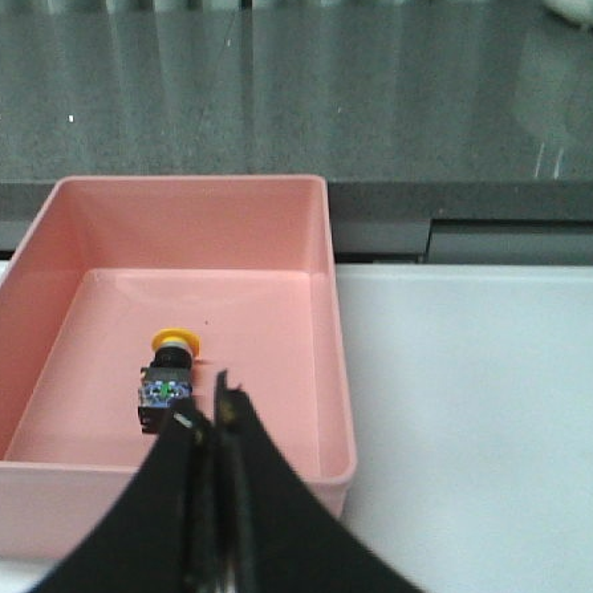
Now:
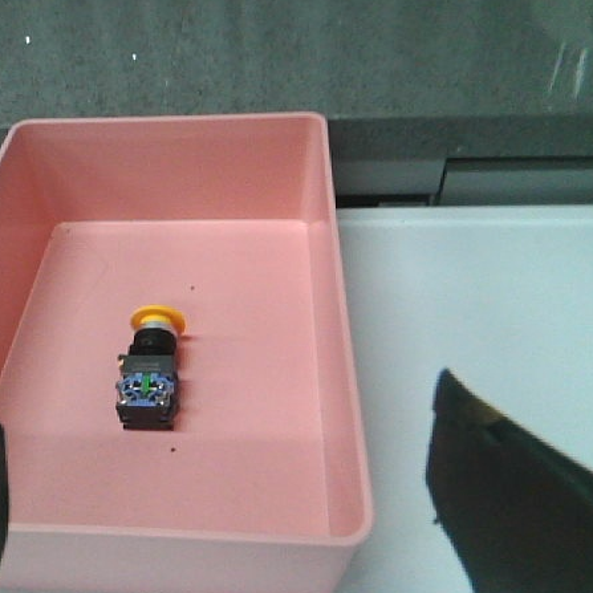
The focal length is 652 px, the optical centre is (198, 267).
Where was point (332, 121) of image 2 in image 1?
[331, 184]
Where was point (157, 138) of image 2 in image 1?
[180, 194]
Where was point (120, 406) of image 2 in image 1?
[141, 408]
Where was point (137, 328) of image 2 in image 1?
[158, 347]
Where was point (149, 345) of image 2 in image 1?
[168, 360]
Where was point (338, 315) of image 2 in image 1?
[333, 322]
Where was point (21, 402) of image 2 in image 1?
[52, 411]
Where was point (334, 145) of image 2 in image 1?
[333, 205]
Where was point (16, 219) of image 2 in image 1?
[56, 257]
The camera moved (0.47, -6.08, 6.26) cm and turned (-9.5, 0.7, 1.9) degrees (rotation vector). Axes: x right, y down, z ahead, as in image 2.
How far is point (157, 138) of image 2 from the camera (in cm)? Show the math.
Same point in image 1: (180, 194)
Lens distortion: small
Corrected for the turn = (180, 194) rotated by (9.5, -0.7, -1.9) degrees = (167, 82)
Parallax in y = 82 - 138 = -56 px
Pixels from centre = 82 - 267 = -185 px
Depth = (focal length * move down - pixels from centre * move ahead) / parallax = (652 * (-6.08) - (-185) * 6.26) / (-56) = (-3964.16 - (-1158.1)) / (-56) = -2806.06 / (-56) = 50.1 cm
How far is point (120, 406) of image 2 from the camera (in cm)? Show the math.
Same point in image 1: (141, 408)
Lens distortion: small
Corrected for the turn = (141, 408) rotated by (9.5, -0.7, -1.9) degrees = (137, 300)
Parallax in y = 300 - 406 = -106 px
Pixels from centre = 300 - 267 = 33 px
Depth = (focal length * move down - pixels from centre * move ahead) / parallax = (652 * (-6.08) - 33 * 6.26) / (-106) = (-3964.16 - 206.58) / (-106) = -4170.74 / (-106) = 39.3 cm
